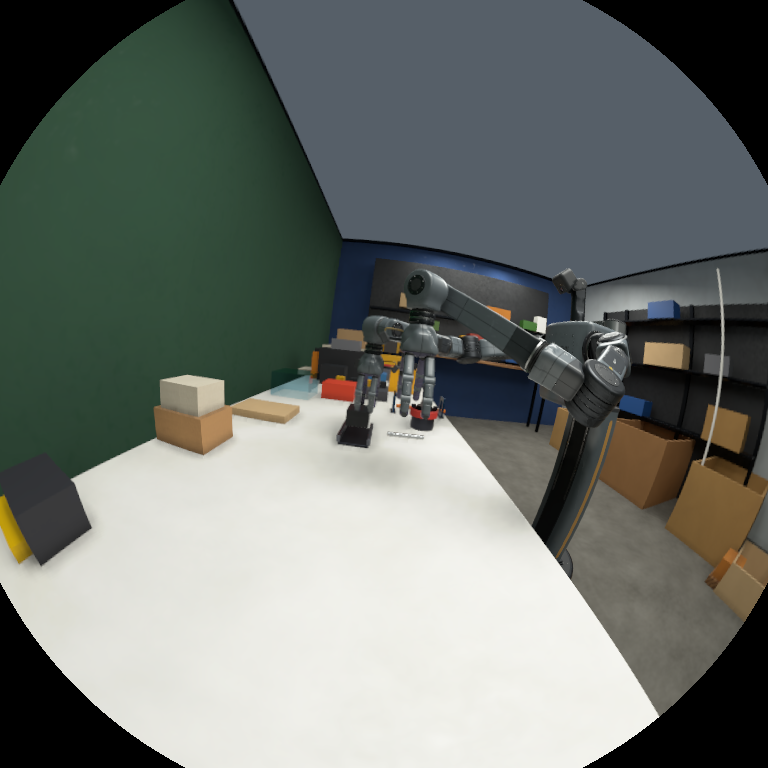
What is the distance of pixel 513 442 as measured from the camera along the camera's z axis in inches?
135.97

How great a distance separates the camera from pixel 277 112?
1067 mm

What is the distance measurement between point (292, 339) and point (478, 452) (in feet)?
8.379

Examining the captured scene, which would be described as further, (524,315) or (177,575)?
(524,315)

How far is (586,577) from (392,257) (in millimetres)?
4923

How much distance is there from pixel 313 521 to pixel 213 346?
136.4 cm

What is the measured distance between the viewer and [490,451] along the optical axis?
3.038 metres

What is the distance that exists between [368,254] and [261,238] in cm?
301.9

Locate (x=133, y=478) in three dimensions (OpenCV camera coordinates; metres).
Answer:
(-0.557, 0.210, 0.359)

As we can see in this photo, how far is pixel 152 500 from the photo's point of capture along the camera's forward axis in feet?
1.078

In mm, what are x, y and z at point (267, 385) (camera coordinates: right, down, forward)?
(-1064, 14, 2219)

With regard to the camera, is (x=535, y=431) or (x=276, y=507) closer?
(x=276, y=507)

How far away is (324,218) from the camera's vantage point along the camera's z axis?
294.0 cm

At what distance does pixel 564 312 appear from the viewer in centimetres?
436.2

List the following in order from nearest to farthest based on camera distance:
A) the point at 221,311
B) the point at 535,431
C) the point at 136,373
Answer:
the point at 136,373 < the point at 221,311 < the point at 535,431

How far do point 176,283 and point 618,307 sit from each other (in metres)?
5.527

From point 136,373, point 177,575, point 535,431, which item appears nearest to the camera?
point 177,575

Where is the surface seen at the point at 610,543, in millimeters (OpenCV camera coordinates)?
(1668, 1175, 1135)

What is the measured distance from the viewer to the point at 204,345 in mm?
1237

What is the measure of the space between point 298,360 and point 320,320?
100.3 cm

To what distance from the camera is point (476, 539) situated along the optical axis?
0.409 meters

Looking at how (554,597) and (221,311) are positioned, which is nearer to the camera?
(554,597)

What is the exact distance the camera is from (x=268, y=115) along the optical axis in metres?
1.000
